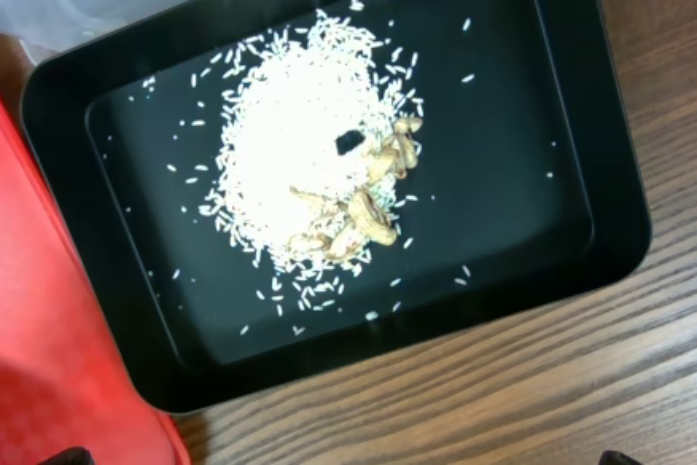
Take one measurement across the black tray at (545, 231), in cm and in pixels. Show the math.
Real span ≈ 27.0 cm
Edges: (74, 241), (614, 79)
Span in pixels = √((614 - 74)² + (241 - 79)²) = 564 px
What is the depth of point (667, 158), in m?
0.270
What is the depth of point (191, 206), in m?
0.288
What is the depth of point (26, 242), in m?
0.298
